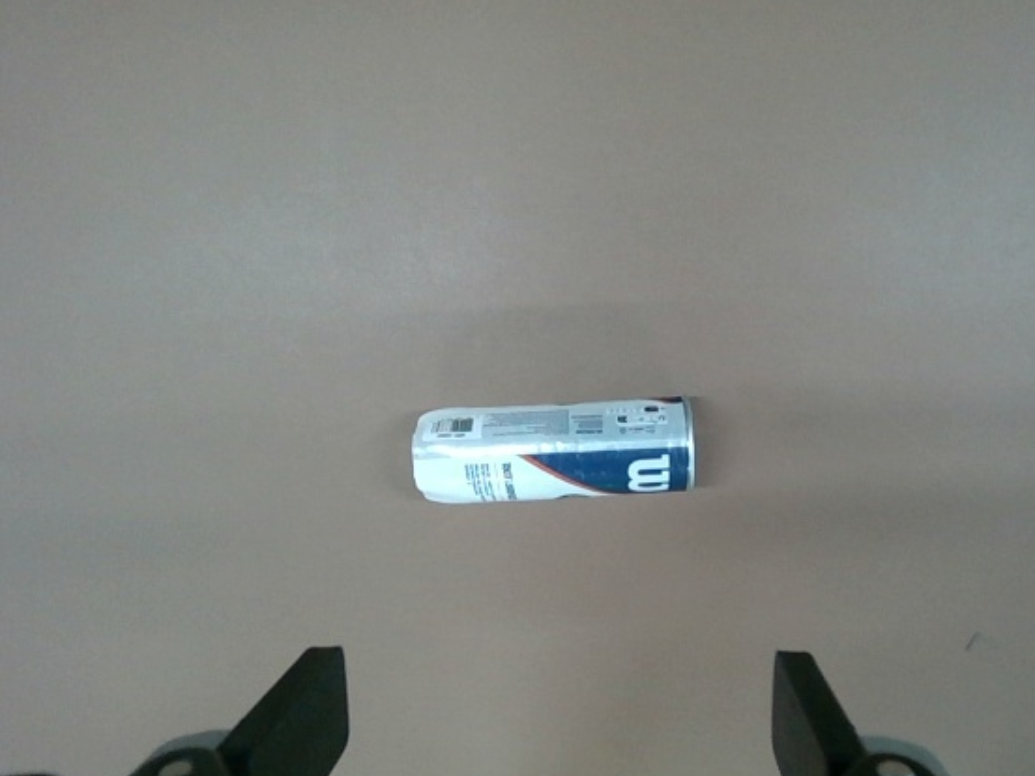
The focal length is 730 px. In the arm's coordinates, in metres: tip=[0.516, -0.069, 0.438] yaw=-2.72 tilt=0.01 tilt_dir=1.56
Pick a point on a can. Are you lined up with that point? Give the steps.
Can: pixel (626, 447)
Going straight down, the gripper lands at: (594, 454)
Gap right in the image ≈ 0.024 m
Gap up in the image ≈ 0.005 m
Image right, in the arm's axes = (cos(yaw), sin(yaw)) = (cos(-2.72), sin(-2.72)) = (-0.912, -0.409)
Image up, in the arm's axes = (-sin(yaw), cos(yaw)) = (0.409, -0.912)
Move = gap right × image right + gap up × image up = 0.024 × (-0.912, -0.409) + 0.005 × (0.409, -0.912) = (-0.020, -0.014) m
Target = tip + move = (0.516, -0.069) + (-0.020, -0.014) = (0.496, -0.083) m
Distance to move = √((-0.020)² + (-0.014)²) = 0.024 m
Lined up (within 0.02 m)? 0.024 ≥ 0.02, so no
